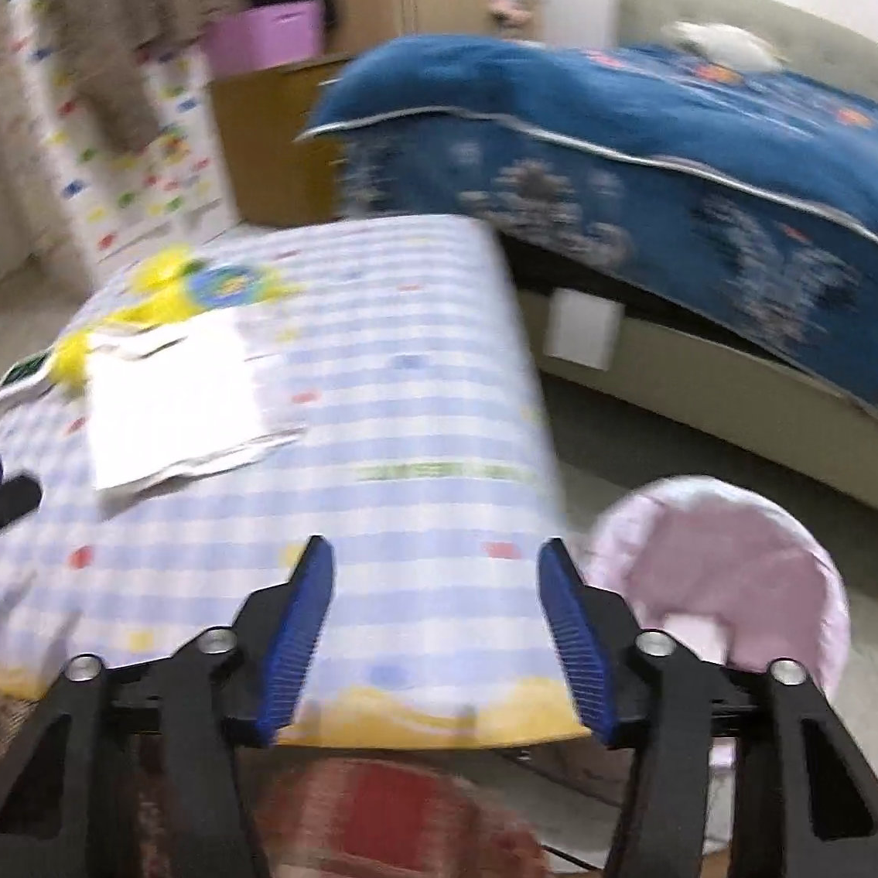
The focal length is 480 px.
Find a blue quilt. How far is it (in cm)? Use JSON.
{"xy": [788, 208], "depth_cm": 33.9}
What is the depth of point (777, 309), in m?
0.418
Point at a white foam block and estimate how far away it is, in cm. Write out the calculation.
Position in the image: (582, 330)
Edges: (549, 320), (617, 338)
Apparent size = sqrt((617 - 549)**2 + (338 - 320)**2) = 70 px
Actual size ~ 9.4 cm
Depth = focal length * actual size / apparent size = 480 * 9.4 / 70 = 64.5 cm
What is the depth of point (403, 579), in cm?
20.9
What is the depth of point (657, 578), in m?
0.468
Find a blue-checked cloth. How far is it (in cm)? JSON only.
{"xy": [423, 462], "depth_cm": 25.4}
